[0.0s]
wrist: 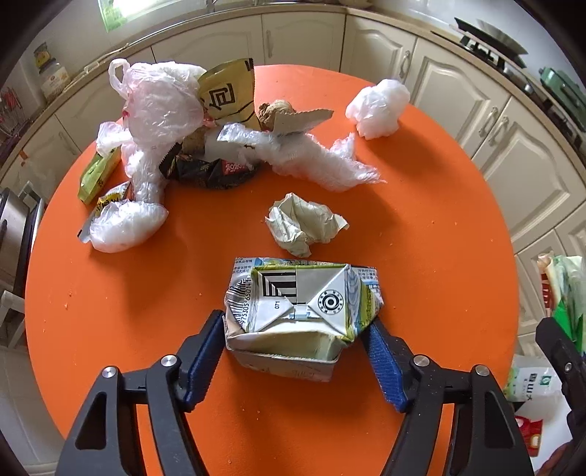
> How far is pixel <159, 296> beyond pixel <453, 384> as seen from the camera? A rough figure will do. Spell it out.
Eighty-four millimetres
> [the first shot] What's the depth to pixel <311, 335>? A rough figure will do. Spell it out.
Ninety-one millimetres
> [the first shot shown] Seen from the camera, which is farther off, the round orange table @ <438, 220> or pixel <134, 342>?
The round orange table @ <438, 220>
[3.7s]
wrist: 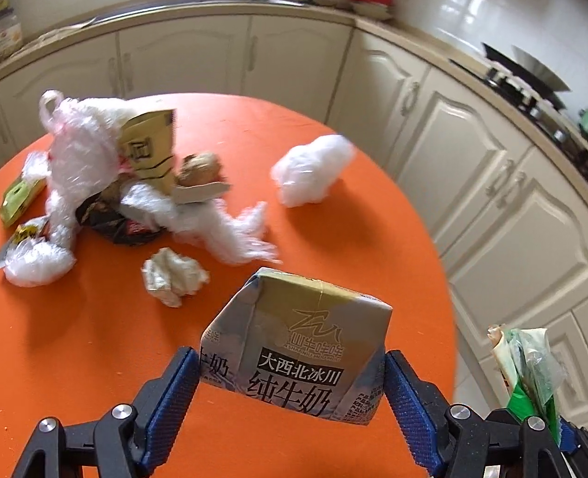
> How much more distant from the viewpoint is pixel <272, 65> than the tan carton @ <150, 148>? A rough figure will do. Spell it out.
Eight hundred thirty-eight millimetres
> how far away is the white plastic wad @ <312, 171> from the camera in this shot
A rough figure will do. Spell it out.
Two hundred thirty-eight millimetres
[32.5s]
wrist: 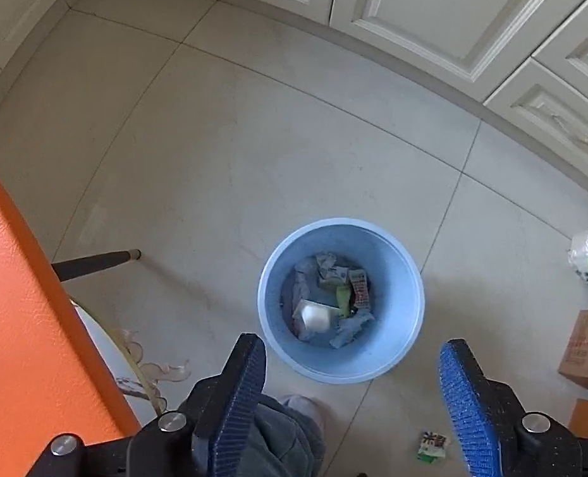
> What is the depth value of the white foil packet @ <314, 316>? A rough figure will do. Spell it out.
Eight hundred millimetres
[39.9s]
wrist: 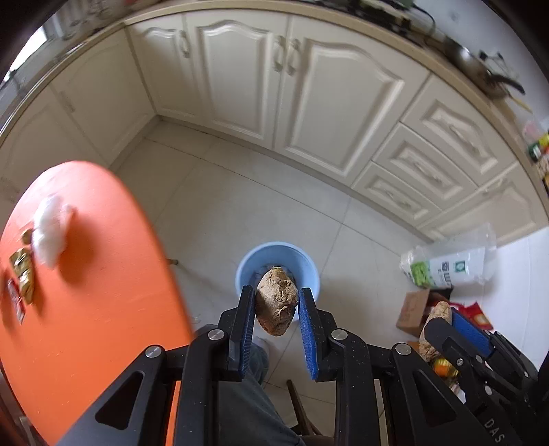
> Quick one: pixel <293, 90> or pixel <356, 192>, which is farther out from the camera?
Pixel <356, 192>
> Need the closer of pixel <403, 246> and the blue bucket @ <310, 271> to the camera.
The blue bucket @ <310, 271>
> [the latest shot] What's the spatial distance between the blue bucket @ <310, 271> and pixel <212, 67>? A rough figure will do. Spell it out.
Nine hundred fourteen millimetres
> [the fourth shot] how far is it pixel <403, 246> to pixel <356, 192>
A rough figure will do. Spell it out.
Three hundred ninety-seven millimetres
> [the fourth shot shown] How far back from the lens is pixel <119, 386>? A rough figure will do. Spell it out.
Forty-seven millimetres
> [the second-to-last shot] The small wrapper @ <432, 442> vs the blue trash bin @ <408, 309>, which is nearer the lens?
The blue trash bin
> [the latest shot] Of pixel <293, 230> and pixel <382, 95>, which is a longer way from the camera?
Pixel <293, 230>
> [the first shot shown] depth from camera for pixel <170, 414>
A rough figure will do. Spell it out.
Forty-seven millimetres
